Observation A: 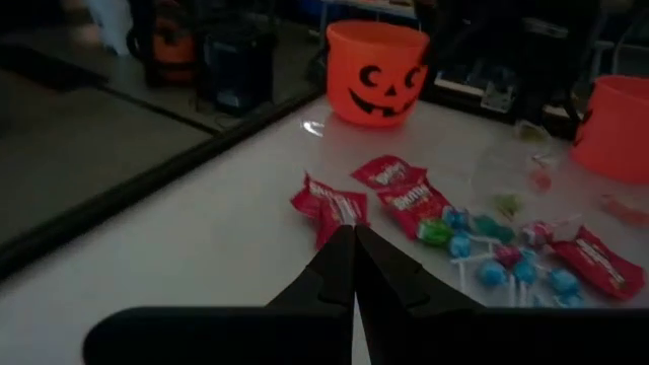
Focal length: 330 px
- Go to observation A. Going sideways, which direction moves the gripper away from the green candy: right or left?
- Left
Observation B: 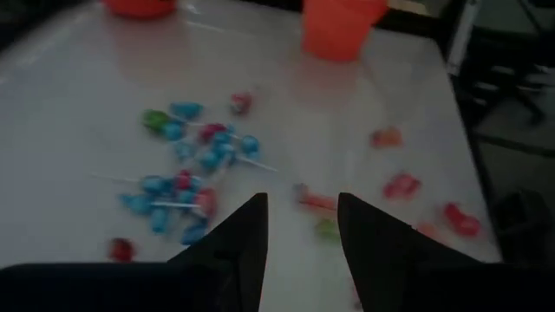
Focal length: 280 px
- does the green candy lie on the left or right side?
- Left
